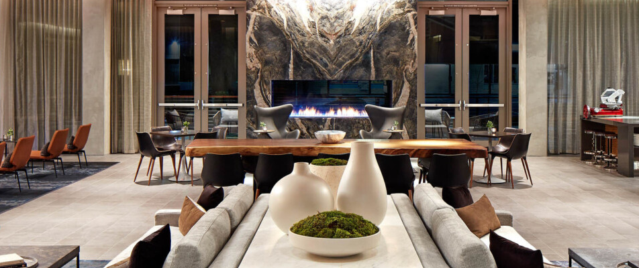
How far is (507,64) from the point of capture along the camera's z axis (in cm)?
1349

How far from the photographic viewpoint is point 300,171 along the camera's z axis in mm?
3773

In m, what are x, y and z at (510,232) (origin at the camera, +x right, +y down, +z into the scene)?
(1.30, 0.68, 4.76)

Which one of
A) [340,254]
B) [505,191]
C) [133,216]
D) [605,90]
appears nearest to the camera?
[340,254]

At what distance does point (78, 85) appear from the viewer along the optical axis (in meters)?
13.4

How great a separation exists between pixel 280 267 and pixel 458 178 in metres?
4.65

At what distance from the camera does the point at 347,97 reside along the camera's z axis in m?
13.4

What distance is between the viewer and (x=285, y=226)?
12.0 feet

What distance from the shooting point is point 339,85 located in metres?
13.3

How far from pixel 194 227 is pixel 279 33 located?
9715 mm

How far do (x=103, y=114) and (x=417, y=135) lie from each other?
5.95 m

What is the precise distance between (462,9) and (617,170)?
4335 millimetres

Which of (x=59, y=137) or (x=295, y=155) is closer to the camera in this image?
(x=295, y=155)

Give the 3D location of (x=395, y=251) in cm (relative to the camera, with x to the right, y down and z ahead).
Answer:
(37, 58, 344)

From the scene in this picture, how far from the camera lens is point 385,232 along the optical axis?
3888 millimetres

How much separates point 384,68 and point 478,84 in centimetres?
196

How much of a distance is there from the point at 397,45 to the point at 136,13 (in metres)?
4.99

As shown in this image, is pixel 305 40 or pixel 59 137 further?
pixel 305 40

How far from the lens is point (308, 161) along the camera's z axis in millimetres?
7982

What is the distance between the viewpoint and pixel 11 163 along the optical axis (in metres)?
8.99

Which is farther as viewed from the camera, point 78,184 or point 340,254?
point 78,184

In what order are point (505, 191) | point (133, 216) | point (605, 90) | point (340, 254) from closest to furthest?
1. point (340, 254)
2. point (133, 216)
3. point (505, 191)
4. point (605, 90)

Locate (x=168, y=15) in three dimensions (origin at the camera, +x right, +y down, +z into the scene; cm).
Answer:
(-293, -229, 1368)
